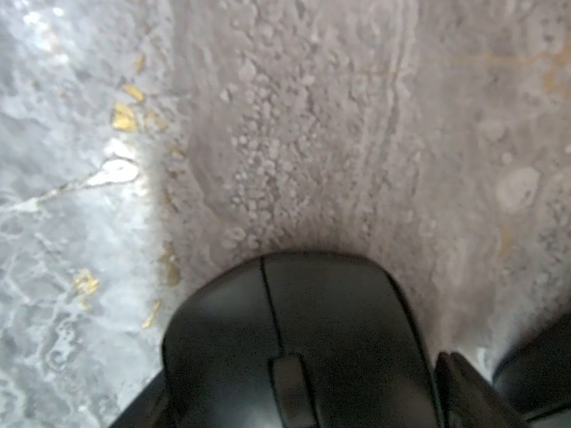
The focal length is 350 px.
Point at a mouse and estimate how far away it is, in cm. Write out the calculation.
Location: (347, 355)
Edges: (163, 362), (429, 362)
Size in pixels = 429 − 163 = 266 px
Real size ≈ 5.7 cm
Distance from the camera = focal length × real size ÷ size in pixels = 350 × 5.7 ÷ 266 = 7.5 cm
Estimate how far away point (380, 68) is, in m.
0.065
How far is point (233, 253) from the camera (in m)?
0.079
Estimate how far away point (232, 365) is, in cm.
7.1
